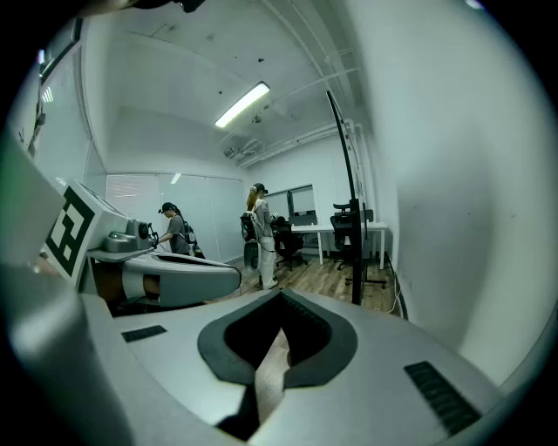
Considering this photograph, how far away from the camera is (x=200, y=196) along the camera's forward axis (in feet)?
9.921

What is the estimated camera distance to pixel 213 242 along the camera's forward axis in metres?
3.237

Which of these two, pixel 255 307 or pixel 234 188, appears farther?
pixel 234 188

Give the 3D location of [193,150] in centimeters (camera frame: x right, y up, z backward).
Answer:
(-229.7, 189.8, -282.7)

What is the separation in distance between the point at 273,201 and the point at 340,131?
347.3 centimetres

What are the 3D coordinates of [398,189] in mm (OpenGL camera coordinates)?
(1436, 402, -1259)

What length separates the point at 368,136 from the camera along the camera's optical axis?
223.1 centimetres

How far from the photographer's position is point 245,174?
4242mm

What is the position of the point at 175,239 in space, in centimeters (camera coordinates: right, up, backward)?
(-158.7, -25.2, -167.5)

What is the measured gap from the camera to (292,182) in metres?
3.433

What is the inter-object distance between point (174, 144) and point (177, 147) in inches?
4.56

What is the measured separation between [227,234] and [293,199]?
6.979 feet

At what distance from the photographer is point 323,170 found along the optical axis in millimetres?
2932

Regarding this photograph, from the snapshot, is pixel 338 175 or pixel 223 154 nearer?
pixel 338 175

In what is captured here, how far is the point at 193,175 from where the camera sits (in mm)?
2876

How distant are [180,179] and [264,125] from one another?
99.56 inches

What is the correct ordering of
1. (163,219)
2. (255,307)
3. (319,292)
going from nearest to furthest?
(255,307) → (319,292) → (163,219)

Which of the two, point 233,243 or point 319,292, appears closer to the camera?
point 319,292

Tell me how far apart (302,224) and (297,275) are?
1379 millimetres

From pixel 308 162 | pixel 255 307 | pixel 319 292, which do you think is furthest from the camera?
pixel 308 162

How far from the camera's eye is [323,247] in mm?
3023

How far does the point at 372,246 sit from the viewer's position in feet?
7.746

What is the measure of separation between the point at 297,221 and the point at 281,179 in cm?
129.5
